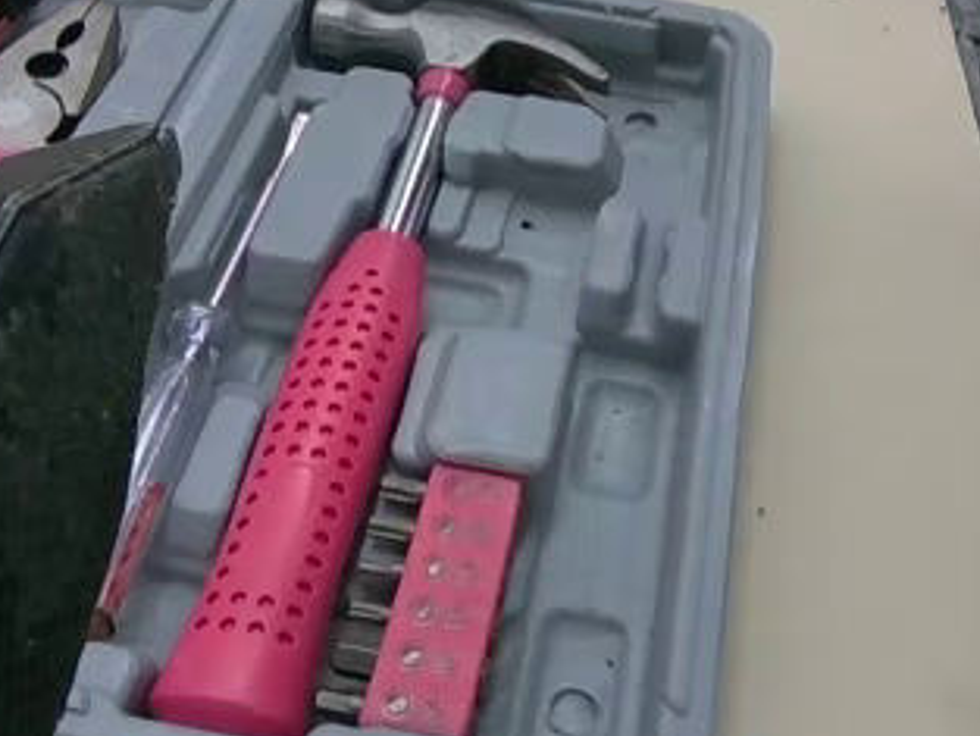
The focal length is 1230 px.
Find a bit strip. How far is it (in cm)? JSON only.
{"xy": [430, 584], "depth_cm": 19.0}
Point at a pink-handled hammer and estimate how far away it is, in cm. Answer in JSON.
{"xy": [333, 449], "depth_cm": 20.4}
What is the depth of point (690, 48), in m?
0.301
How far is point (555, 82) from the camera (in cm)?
28.7
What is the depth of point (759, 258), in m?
0.264
